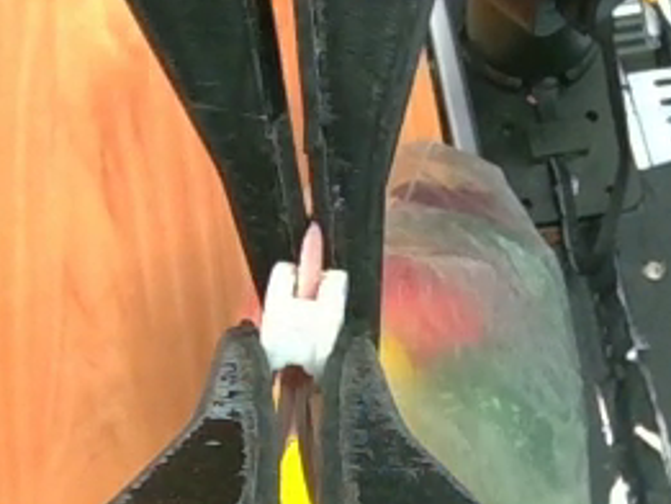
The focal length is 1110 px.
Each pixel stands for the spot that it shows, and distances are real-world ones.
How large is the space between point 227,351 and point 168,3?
0.138 feet

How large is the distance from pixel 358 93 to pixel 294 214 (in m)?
0.019

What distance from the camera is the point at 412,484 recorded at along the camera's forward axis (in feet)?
0.312

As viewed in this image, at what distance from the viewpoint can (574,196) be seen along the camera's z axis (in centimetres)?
51.7

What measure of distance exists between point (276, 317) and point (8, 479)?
0.390 meters

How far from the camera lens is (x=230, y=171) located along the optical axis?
0.135 m

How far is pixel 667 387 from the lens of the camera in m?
0.491

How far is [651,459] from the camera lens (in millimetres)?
482

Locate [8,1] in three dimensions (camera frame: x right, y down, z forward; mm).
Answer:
(-174, -133, 585)

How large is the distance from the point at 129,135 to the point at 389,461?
471 mm

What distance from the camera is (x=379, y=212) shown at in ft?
0.463

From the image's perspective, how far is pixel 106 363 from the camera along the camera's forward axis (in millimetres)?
509

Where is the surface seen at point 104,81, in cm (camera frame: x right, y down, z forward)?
(-11.8, -8.7, 56.4)

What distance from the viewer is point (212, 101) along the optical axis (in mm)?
130

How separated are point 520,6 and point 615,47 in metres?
0.140

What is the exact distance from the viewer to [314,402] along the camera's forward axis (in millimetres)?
120

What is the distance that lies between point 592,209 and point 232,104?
0.407 metres

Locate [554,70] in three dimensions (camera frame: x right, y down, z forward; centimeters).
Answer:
(10.3, -8.6, 52.7)
